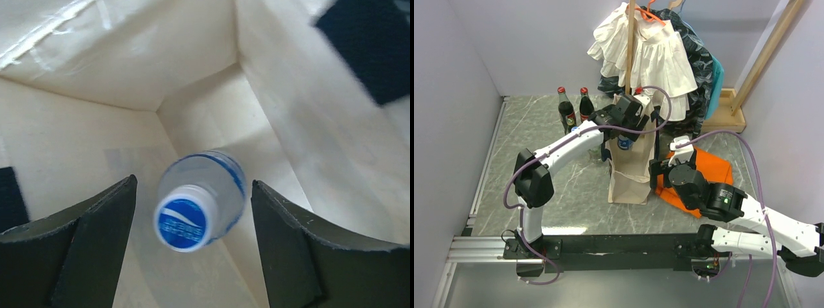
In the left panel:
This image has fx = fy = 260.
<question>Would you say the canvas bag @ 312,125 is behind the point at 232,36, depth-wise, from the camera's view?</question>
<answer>No</answer>
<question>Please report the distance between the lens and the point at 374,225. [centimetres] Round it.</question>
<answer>18 centimetres</answer>
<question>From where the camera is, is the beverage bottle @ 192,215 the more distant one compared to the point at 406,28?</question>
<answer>Yes</answer>
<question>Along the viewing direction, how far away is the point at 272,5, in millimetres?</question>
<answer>110 millimetres</answer>
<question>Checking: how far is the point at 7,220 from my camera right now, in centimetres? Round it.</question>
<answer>11 centimetres</answer>
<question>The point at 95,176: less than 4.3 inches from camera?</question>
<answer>No</answer>
